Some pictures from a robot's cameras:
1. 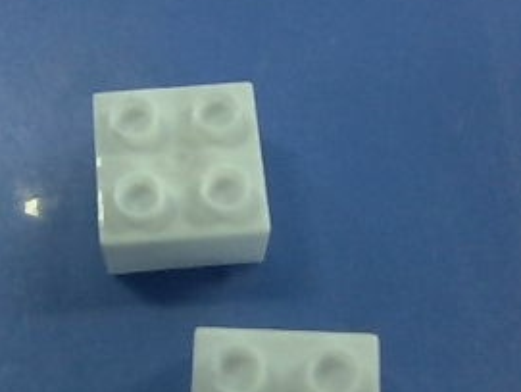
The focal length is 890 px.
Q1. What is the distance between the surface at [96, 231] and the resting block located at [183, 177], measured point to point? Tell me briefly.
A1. Around 28 millimeters.

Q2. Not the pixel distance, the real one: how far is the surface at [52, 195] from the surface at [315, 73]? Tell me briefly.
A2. About 65 millimeters.

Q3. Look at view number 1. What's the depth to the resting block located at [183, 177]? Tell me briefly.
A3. Estimated at 168 millimeters.

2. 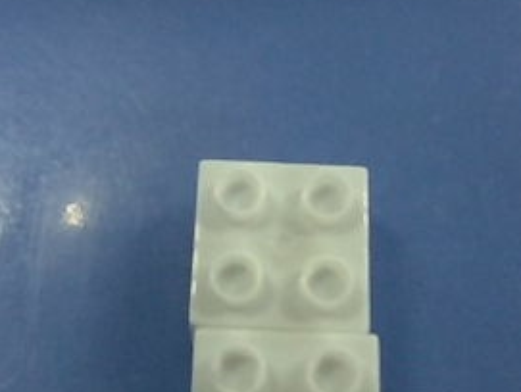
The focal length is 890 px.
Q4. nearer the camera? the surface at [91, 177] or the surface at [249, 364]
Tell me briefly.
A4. The nearer one is the surface at [249, 364].

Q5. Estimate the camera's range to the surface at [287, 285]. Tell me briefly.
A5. It's roughly 158 millimeters from the lens.

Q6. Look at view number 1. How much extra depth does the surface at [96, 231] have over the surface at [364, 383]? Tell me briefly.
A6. Something like 36 millimeters.

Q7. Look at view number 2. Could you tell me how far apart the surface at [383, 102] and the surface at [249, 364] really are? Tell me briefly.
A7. 73 millimeters

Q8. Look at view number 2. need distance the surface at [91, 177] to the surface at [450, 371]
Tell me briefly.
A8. The distance is about 83 millimeters.

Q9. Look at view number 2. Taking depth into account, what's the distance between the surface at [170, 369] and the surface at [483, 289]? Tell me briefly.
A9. About 65 millimeters, straight-line.

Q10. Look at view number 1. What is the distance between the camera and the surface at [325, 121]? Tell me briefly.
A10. The surface at [325, 121] sits about 198 millimeters away.

